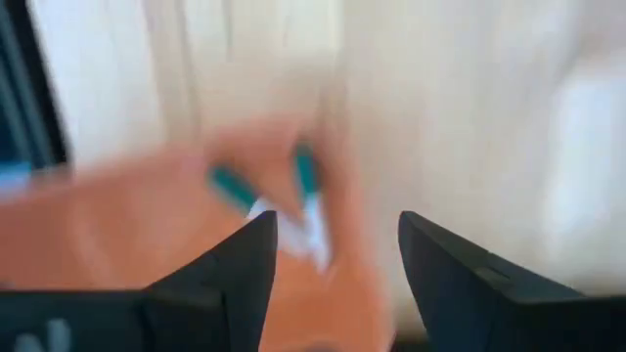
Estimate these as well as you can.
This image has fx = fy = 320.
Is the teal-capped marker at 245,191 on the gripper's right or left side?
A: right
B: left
B
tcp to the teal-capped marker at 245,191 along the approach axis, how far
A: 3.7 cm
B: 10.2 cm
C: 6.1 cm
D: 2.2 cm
B
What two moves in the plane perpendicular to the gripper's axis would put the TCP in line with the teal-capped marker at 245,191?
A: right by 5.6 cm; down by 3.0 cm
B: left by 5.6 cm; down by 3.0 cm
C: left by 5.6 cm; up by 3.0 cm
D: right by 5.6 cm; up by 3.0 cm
B
